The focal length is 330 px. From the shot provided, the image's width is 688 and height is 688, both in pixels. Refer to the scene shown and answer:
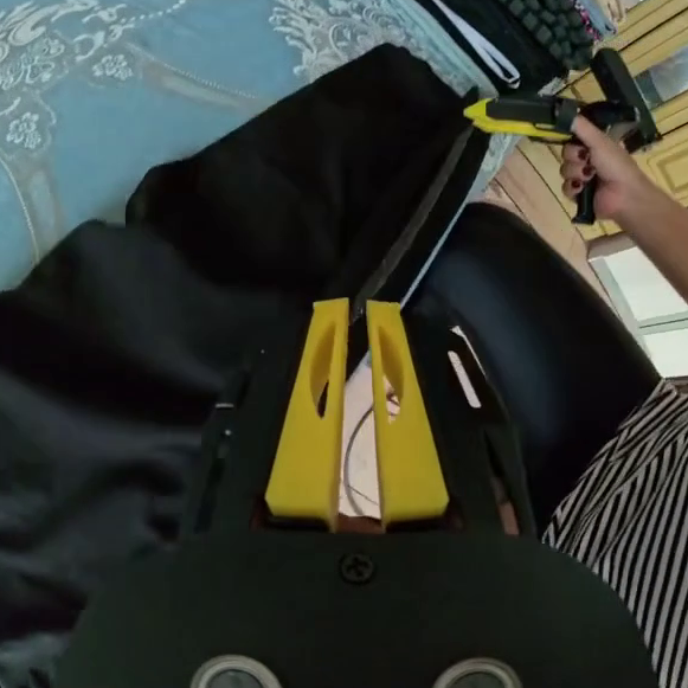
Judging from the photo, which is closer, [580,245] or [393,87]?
[393,87]

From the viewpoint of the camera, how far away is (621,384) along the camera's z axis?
440 millimetres

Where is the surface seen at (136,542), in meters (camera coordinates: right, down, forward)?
(-0.242, 0.236, 0.310)

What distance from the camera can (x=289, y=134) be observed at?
17.00 inches

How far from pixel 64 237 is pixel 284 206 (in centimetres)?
30.0

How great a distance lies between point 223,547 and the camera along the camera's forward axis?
0.174 ft

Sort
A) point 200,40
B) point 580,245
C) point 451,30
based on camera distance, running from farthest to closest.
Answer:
1. point 580,245
2. point 451,30
3. point 200,40

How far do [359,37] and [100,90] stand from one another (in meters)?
0.51

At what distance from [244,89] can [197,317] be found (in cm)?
37.4

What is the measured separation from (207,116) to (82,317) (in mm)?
331

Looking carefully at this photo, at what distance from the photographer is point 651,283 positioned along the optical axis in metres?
1.88

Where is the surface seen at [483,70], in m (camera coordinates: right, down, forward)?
(0.315, -0.616, 0.555)

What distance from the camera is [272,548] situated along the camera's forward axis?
0.175ft

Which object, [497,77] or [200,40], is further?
[497,77]

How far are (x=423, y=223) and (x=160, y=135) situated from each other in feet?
1.37

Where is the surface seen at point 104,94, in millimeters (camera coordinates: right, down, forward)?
(-368, -365, 334)

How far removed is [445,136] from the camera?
1.781ft

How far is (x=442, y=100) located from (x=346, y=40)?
0.777 feet

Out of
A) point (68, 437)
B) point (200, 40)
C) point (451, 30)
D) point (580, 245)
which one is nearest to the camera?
point (68, 437)

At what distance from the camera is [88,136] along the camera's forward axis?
32.9 cm

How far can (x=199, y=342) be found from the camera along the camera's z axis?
0.36 meters

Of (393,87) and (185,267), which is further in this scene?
(393,87)

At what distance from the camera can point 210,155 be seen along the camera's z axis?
15.26 inches
